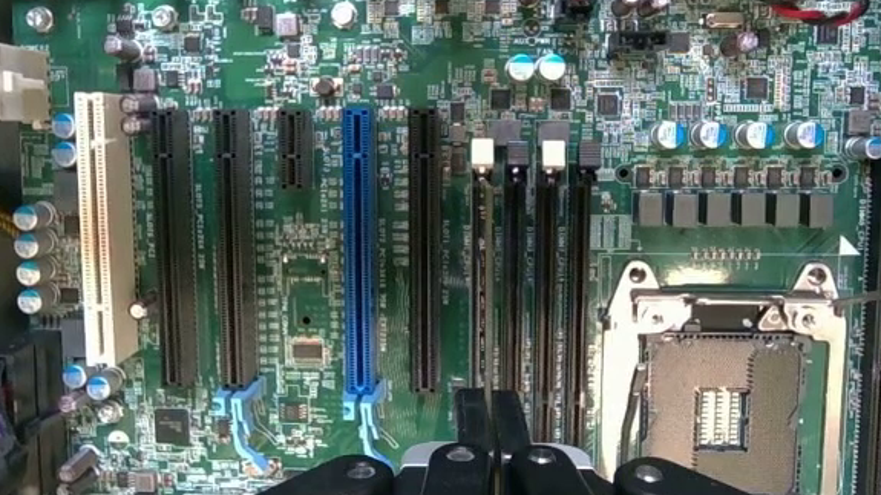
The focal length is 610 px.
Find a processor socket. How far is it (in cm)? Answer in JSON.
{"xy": [727, 396], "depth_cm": 19.5}
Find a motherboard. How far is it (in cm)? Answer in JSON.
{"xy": [302, 111], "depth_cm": 18.6}
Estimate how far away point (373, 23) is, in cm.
19.2
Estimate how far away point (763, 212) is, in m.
0.184
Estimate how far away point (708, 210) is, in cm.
18.6
